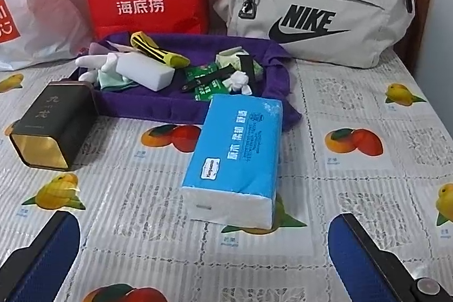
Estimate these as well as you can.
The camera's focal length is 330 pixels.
Would you say the blue tissue pack at pixel (228, 184) is narrower than 4 cm?
a. Yes
b. No
Answer:
b.
Please state whether the blue tissue pack at pixel (228, 184) is down or up from the purple cloth tray at pixel (171, 106) in the image frame.
a. up
b. down
Answer:
b.
With the purple cloth tray at pixel (171, 106) as the destination, does the blue tissue pack at pixel (228, 184) travel closer to the camera or farther from the camera?
a. closer
b. farther
Answer:
b.
